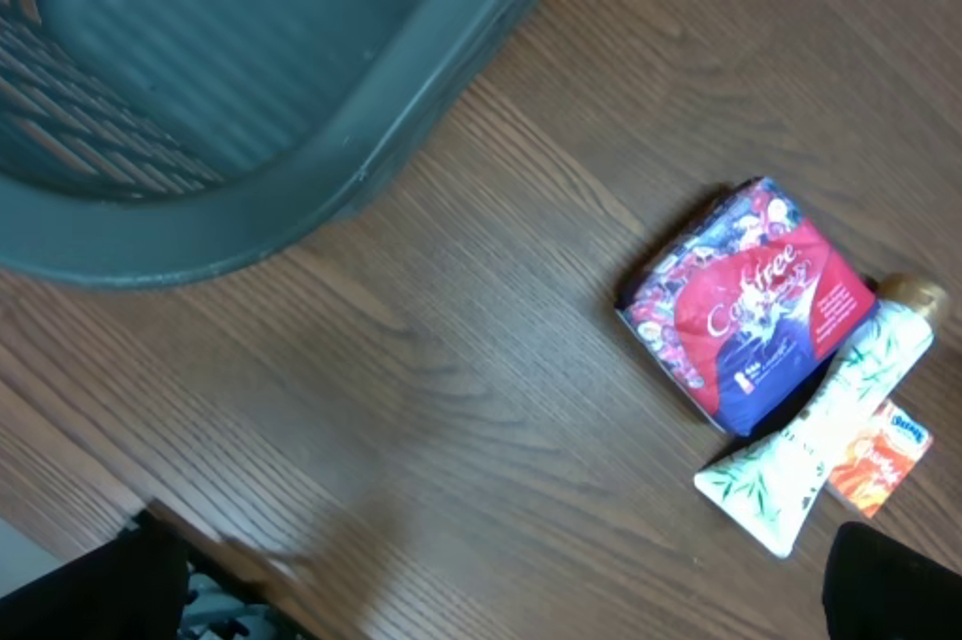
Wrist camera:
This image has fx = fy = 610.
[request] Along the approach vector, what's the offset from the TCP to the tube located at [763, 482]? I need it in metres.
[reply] 0.250 metres.
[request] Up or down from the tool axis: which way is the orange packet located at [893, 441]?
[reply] Down.
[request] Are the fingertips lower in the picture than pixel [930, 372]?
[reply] Yes.
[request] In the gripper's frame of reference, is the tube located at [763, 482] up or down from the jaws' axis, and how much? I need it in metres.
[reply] Down: 0.190 metres.
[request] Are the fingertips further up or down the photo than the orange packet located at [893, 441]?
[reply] Down.
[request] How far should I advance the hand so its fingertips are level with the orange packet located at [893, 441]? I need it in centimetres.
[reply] 28.1 centimetres.
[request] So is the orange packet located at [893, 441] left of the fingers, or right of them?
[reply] Right.
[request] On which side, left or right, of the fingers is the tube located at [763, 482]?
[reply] Right.
